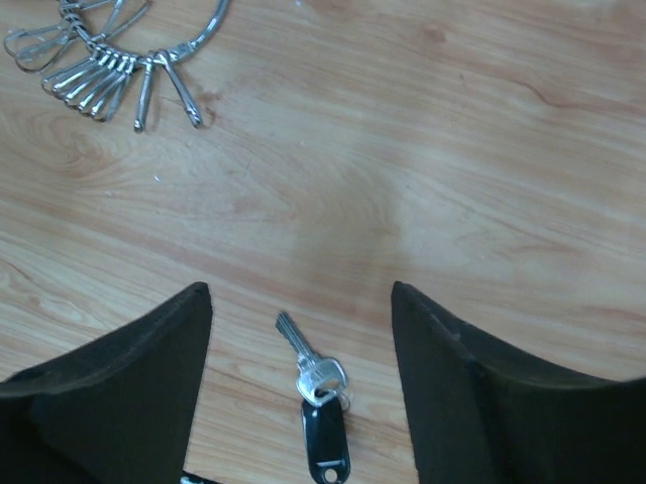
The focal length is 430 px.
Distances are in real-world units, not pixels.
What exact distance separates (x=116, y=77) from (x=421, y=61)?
0.144 m

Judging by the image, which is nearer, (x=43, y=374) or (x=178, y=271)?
(x=43, y=374)

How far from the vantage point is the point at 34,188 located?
0.710ft

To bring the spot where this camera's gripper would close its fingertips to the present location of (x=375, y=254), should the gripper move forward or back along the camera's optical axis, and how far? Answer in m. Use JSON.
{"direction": "forward", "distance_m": 0.067}

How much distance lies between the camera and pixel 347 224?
21.4 cm

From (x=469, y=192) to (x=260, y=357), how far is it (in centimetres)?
13.5

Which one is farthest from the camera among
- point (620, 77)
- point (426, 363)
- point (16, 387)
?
point (620, 77)

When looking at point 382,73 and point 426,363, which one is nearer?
point 426,363

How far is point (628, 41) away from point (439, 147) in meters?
0.090

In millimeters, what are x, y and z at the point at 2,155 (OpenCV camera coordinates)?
(-166, -45, 214)

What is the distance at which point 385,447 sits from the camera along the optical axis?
238mm

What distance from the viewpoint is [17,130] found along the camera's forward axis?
211mm

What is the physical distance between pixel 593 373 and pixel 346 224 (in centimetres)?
14.6

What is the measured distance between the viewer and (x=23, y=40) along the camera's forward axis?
20.2 centimetres

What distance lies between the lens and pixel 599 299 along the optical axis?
21.6 centimetres

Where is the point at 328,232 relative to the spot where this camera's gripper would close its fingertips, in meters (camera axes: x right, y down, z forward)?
(0.016, -0.022, 0.066)

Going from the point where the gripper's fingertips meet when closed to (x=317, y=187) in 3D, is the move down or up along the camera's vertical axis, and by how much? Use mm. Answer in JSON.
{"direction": "up", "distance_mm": 44}

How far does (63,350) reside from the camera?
0.234 meters

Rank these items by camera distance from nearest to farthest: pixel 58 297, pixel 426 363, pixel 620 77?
1. pixel 426 363
2. pixel 620 77
3. pixel 58 297

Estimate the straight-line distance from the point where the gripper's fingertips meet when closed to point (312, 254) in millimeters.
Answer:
70

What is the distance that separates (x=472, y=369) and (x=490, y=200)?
147 mm

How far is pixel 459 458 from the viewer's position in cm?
8.5

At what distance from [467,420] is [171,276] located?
0.178 metres

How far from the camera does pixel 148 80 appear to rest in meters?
0.201

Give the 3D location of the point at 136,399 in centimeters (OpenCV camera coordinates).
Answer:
(-3.6, 3.0, 8.1)

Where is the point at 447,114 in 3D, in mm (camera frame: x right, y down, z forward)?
(57, -59, 201)

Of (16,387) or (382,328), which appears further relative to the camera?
(382,328)
